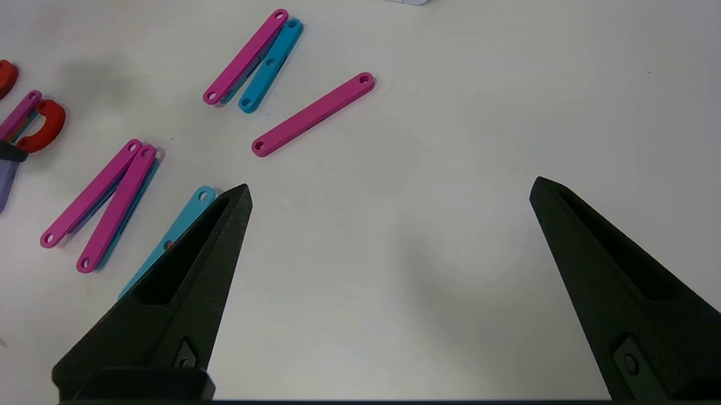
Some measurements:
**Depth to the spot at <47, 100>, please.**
roughly 0.423 m

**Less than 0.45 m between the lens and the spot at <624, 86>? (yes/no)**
yes

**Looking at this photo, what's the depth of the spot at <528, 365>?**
roughly 0.226 m

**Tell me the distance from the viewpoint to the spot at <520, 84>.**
roughly 0.306 m

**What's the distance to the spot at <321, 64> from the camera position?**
roughly 0.362 m

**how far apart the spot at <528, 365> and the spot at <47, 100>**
roughly 0.556 m

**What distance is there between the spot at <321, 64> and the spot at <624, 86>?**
roughly 0.262 m

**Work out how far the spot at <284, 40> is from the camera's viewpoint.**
roughly 0.375 m

